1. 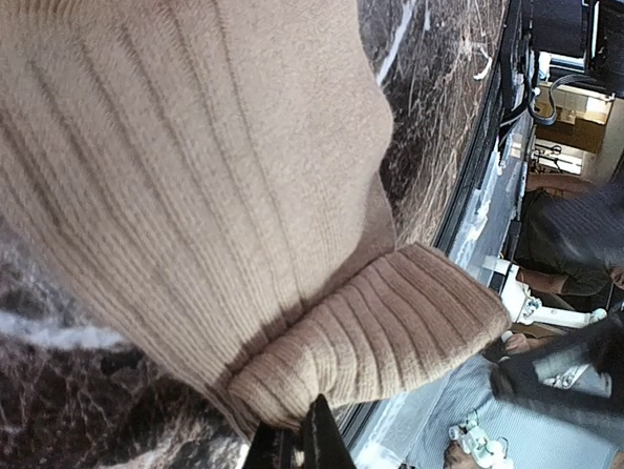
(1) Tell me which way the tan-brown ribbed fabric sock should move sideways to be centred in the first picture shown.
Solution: right
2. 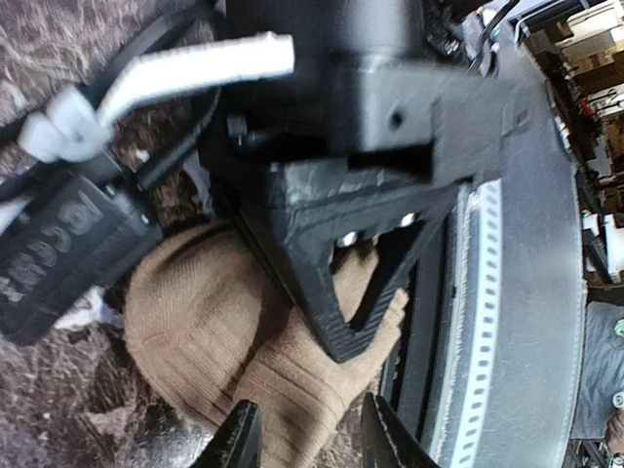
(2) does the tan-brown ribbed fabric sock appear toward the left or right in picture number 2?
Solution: left
